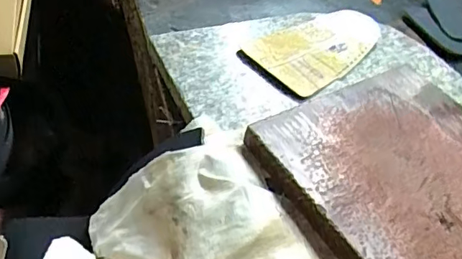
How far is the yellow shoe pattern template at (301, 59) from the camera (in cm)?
48.5
